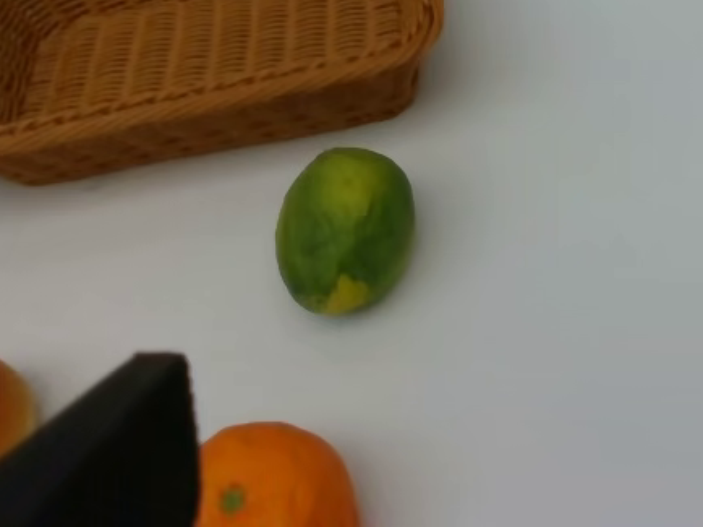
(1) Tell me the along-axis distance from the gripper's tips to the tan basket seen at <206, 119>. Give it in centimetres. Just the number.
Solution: 38.8
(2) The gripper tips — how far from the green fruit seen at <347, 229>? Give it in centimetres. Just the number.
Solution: 32.4
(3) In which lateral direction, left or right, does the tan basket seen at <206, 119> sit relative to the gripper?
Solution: left
